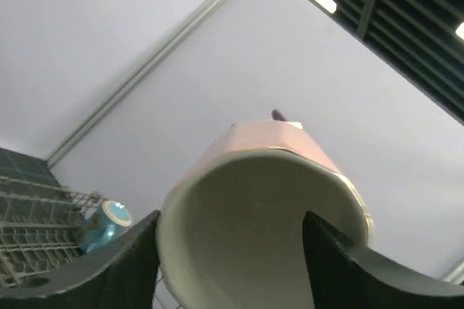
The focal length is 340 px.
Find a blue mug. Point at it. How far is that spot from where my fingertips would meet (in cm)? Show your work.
Where the fingertips would meet: at (232, 220), depth ~ 14.9 cm
Blue mug: at (111, 219), depth ~ 76.5 cm
Ahead = object depth - fingertip depth = 76.5 - 14.9 = 61.6 cm
Right of the fingertips ~ -29.1 cm
Down from the fingertips ~ 7.4 cm
Total distance = sqrt(ahead**2 + right**2 + down**2) = sqrt(61.6**2 + (-29.1)**2 + 7.4**2) = 68.5 cm
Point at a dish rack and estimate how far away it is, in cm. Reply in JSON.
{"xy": [21, 222], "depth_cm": 69.0}
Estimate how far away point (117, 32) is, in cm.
89.1
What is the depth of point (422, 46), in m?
2.318
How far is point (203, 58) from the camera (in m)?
1.019
